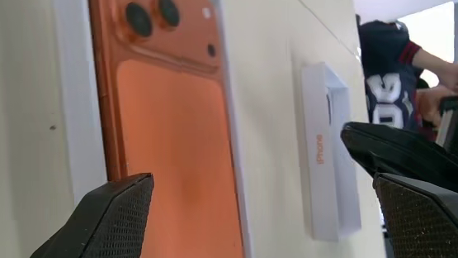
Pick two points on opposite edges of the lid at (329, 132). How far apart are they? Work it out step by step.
True size ≈ 19.6 cm
Edges: (324, 62), (337, 241)
Size in pixels = √((337 − 324)² + (241 − 62)²) = 179 px
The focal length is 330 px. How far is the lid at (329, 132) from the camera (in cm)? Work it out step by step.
Depth = focal length × true size ÷ size in pixels = 330 × 19.6 ÷ 179 = 36.1 cm
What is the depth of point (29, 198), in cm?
11.0
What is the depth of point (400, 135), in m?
0.170
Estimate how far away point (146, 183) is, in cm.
9.7
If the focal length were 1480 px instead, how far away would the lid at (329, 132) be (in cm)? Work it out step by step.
Depth = focal length × true size ÷ size in pixels = 1480 × 19.6 ÷ 179 = 162.1 cm
